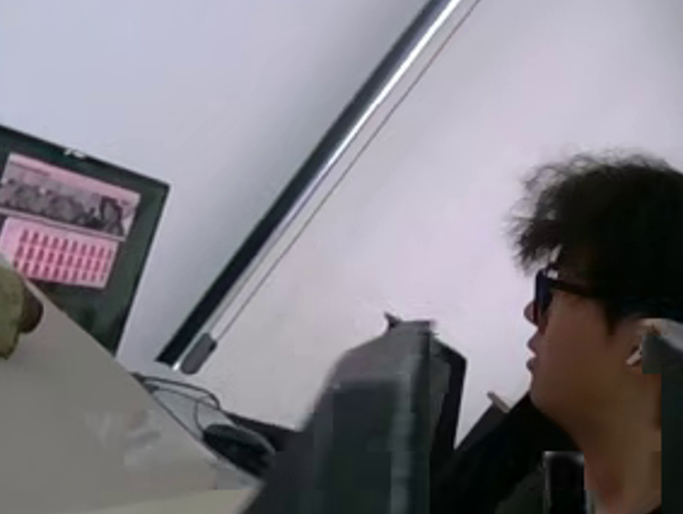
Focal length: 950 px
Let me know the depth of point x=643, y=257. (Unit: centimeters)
73.3 cm
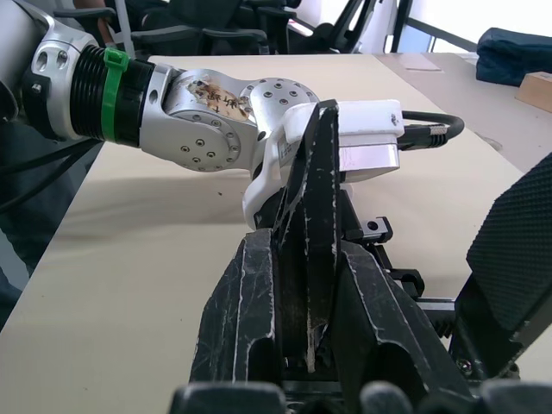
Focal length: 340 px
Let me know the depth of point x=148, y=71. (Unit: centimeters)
20.2 cm
